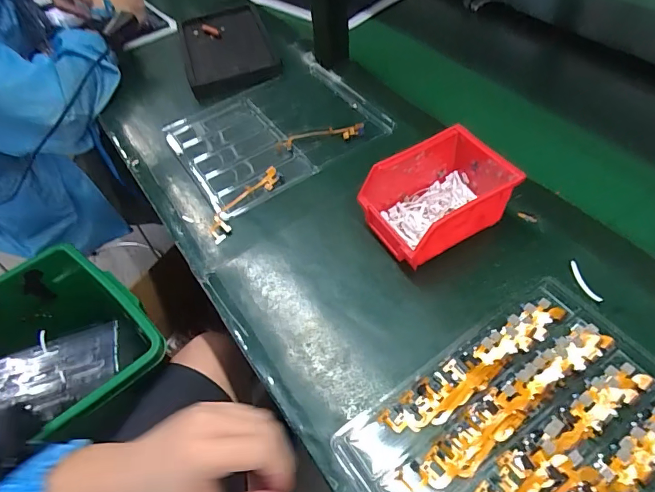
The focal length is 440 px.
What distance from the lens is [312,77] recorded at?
2.435ft

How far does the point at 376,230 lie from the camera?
1.584 feet

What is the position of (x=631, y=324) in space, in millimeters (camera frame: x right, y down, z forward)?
(298, 77, 430)

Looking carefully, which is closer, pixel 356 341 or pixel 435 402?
pixel 435 402

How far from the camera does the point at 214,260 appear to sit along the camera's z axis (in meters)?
0.515

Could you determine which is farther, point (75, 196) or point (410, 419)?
point (75, 196)

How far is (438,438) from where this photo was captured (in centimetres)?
36.5

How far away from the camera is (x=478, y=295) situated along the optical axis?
442 mm

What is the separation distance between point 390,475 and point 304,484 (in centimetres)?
76.4

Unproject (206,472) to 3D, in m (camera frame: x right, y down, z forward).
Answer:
(-0.075, 0.140, 0.270)

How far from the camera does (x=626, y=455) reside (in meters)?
0.344

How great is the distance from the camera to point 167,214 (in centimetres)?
58.3

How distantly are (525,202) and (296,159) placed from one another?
0.970 ft

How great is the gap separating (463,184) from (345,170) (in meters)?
0.148

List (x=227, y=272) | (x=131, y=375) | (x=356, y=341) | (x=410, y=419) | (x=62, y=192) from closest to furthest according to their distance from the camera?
(x=410, y=419) < (x=356, y=341) < (x=227, y=272) < (x=131, y=375) < (x=62, y=192)

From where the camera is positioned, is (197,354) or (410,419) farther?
(197,354)

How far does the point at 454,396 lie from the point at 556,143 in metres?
0.392

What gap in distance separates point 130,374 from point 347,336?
361 millimetres

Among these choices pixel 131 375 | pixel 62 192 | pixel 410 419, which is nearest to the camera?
pixel 410 419

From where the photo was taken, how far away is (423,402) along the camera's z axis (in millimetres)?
384

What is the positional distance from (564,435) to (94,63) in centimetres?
86.6

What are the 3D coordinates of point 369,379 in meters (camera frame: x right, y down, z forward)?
(0.039, 0.123, 0.404)

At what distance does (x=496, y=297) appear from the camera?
440 mm
